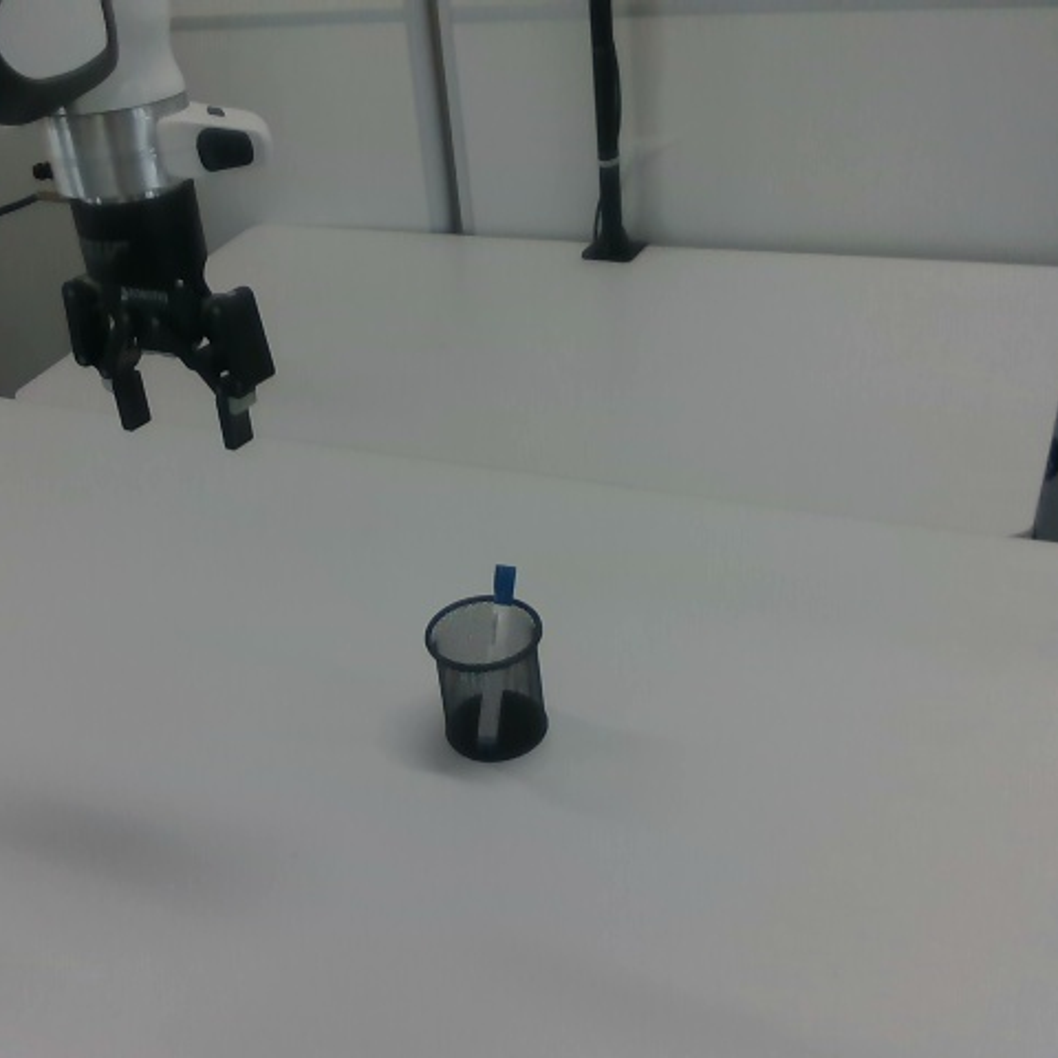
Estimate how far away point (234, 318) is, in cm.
80.8
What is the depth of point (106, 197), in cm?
78.7
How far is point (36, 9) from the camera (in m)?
0.671
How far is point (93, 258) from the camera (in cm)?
80.7
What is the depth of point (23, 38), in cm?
66.9
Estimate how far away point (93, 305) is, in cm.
87.4
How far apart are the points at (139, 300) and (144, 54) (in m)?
0.153
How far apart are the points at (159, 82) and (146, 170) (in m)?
0.050
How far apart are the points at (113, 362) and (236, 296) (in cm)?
11.9
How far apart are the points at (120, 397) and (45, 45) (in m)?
0.267
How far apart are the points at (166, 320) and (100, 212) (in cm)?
7.5
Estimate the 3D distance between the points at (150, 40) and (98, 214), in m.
0.104
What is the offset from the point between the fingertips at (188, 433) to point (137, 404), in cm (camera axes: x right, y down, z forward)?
-3.7, -2.1, 1.7
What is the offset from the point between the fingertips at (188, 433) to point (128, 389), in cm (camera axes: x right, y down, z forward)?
-4.1, -3.0, 0.8
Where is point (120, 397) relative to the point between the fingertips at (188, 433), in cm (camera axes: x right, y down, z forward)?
-4.6, -2.4, 0.4
